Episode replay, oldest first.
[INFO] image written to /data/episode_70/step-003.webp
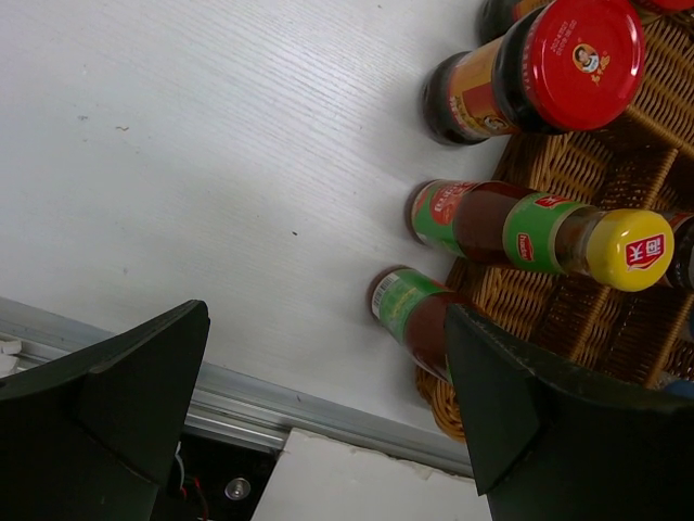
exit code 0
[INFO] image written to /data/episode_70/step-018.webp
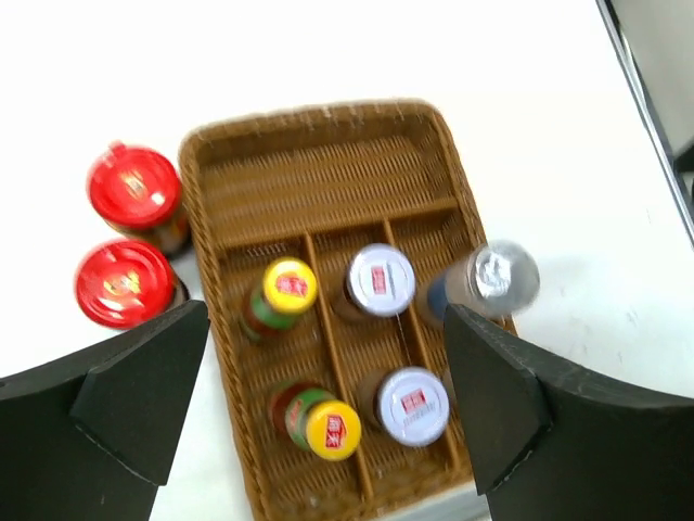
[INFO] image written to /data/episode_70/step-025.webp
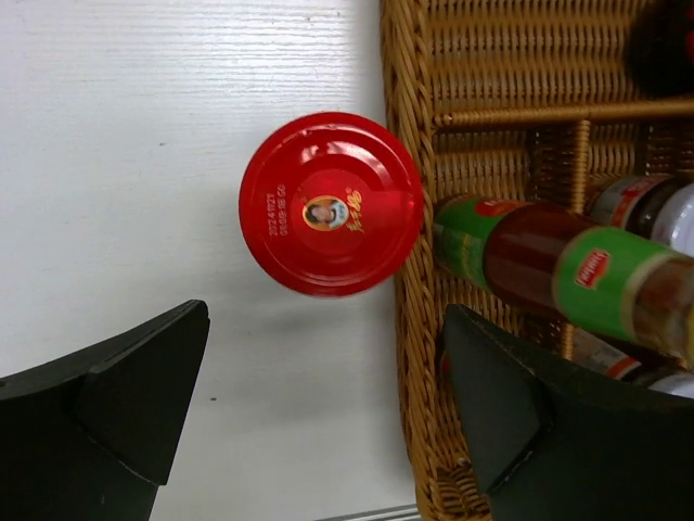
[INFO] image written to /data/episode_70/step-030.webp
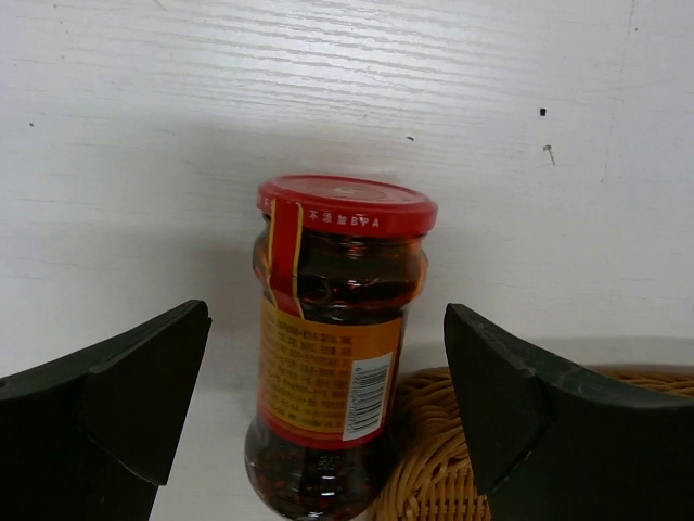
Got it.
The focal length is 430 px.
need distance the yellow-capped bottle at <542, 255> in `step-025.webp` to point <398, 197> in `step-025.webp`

7.1 cm

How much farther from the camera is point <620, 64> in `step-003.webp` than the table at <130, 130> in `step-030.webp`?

3.2 cm

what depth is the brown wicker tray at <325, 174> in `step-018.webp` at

49.7 cm

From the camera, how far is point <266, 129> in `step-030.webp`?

17.9 cm

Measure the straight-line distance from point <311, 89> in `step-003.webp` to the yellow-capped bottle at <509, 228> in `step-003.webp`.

17.5 cm

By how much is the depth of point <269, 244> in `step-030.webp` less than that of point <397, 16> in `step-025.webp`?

7.2 cm

